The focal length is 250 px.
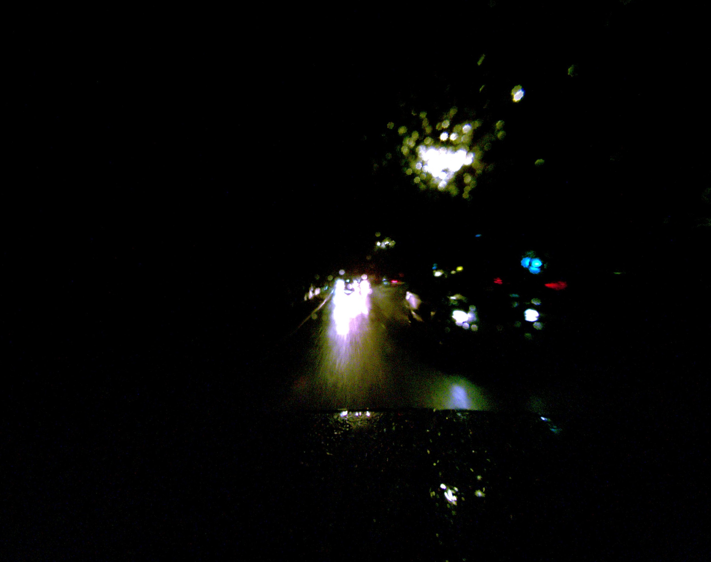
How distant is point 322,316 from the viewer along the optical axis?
11.7m

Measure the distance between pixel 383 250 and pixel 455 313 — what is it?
49.0 metres

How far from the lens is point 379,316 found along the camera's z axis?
36.5 feet

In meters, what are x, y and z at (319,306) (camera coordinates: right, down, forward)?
(-2.24, 1.35, 15.01)

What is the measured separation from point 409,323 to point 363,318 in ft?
7.51

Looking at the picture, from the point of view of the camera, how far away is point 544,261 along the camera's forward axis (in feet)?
74.0

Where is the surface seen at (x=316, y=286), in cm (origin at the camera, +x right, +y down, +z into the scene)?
(-365, 23, 2269)

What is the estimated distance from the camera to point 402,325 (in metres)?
8.77

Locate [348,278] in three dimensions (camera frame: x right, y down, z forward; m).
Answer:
(-1.09, -0.68, 32.47)

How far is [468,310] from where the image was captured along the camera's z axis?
18.2 ft

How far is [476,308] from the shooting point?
223 inches

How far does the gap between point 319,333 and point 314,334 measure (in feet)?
0.53

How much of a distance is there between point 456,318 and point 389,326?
3287 mm

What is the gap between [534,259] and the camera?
2297 cm

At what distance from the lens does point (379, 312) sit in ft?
40.6

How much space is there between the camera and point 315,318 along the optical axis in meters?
11.2

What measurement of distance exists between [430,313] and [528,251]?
2249 centimetres
